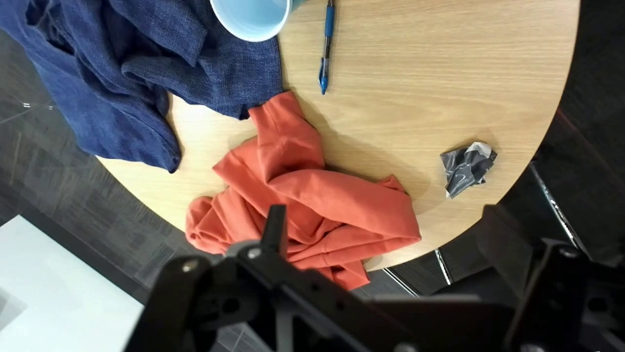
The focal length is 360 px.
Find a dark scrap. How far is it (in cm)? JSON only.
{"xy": [468, 167], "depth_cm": 51.6}
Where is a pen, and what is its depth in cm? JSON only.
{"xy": [326, 46], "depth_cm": 50.6}
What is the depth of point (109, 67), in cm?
57.4
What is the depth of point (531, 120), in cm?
48.1
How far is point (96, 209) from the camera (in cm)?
249.5
